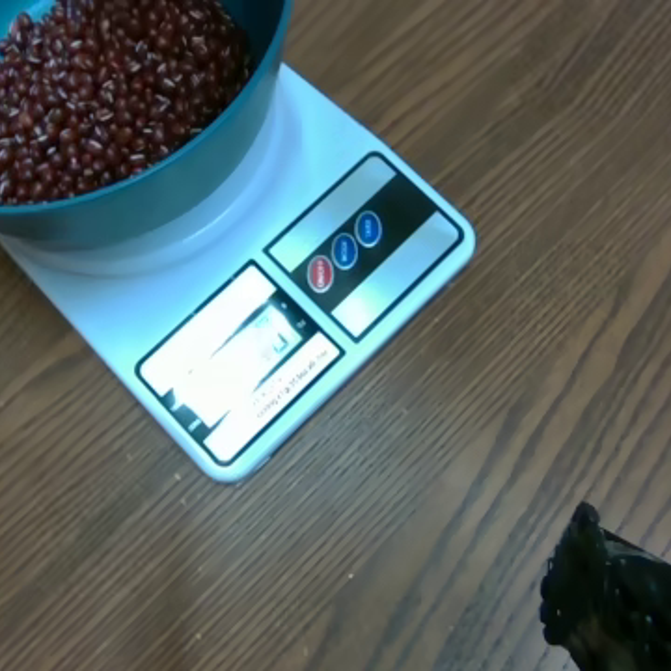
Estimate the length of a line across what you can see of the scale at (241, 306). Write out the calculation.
True span ≈ 15.1 cm
Edges: (112, 368), (367, 130)
Apparent span = √((367 - 112)² + (368 - 130)²) = 349 px
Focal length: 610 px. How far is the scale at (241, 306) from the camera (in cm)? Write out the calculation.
Distance = focal length × true span / apparent span = 610 × 15.1 / 349 = 26.4 cm
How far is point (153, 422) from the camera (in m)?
0.26
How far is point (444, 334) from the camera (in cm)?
25.9
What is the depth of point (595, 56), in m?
0.29
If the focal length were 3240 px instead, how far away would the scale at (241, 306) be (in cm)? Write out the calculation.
Distance = focal length × true span / apparent span = 3240 × 15.1 / 349 = 140.2 cm
